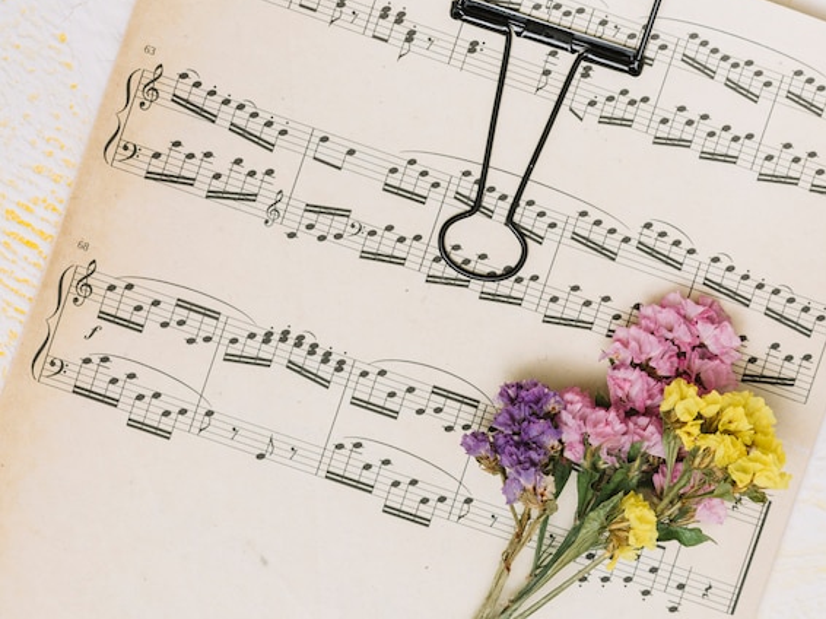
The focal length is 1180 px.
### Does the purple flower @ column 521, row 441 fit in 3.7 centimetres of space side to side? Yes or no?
Yes

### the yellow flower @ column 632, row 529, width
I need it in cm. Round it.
1

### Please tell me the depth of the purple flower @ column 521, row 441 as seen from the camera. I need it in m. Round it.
0.28

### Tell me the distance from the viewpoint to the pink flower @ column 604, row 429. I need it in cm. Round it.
28

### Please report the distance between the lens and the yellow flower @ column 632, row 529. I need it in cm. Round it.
27

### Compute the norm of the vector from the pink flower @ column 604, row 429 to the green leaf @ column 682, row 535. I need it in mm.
33

